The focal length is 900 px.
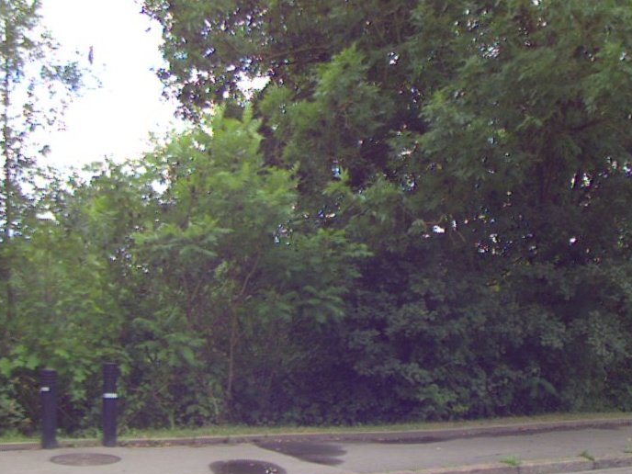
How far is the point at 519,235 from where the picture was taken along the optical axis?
1842 centimetres

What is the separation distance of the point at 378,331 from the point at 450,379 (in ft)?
4.62

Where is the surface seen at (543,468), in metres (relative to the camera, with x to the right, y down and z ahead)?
(2.50, 2.45, 10.04)

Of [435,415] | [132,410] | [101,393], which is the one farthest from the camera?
[435,415]

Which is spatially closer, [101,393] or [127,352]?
[101,393]

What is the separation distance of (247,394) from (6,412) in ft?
12.3

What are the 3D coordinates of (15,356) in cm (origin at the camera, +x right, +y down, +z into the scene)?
(-359, 136, 1046)

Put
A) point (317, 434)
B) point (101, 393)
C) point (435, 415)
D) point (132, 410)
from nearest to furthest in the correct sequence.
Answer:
1. point (101, 393)
2. point (317, 434)
3. point (132, 410)
4. point (435, 415)

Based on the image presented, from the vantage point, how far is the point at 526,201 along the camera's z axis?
709 inches

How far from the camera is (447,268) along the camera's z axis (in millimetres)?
15545

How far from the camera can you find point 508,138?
53.1 ft

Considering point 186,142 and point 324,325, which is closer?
point 186,142

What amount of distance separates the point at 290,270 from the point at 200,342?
1638mm

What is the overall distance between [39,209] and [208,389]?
3.52 metres

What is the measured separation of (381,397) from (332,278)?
1.88 m

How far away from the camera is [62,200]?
39.1 feet

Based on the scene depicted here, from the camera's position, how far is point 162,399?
12158mm

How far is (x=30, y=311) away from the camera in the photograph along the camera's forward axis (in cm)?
1073

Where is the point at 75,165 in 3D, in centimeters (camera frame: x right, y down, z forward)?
(-330, -94, 1233)

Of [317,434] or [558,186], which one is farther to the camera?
[558,186]

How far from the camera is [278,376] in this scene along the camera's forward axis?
1476 cm

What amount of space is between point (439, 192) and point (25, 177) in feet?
22.2

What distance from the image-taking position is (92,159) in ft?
39.6
